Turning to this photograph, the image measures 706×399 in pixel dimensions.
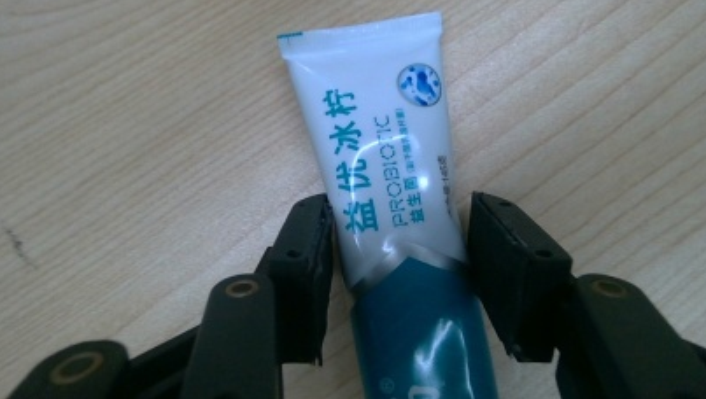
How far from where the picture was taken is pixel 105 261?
0.119 meters

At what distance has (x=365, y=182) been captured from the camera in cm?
8.4

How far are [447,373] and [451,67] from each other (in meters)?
0.085

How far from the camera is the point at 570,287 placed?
68 mm

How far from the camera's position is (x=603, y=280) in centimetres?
6.7

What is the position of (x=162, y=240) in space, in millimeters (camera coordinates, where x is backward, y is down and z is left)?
(-118, 13, 59)

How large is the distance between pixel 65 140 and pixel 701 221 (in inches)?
7.63

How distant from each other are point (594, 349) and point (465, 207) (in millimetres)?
60

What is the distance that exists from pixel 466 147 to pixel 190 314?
0.098m

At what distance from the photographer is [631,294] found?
0.063m

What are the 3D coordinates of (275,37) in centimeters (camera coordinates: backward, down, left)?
(-11.8, -5.0, 2.4)

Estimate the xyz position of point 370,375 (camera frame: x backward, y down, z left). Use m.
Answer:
(-0.086, 0.040, -0.004)

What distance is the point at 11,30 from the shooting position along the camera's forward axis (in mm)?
124

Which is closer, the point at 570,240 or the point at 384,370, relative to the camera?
the point at 384,370

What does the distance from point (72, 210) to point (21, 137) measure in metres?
0.029

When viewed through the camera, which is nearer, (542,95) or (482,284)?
(482,284)

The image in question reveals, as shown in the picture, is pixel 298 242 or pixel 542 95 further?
pixel 542 95

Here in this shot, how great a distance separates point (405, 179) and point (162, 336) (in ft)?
0.292

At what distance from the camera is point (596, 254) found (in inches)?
4.28

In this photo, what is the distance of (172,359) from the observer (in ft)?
0.210

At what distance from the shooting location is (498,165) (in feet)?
0.366
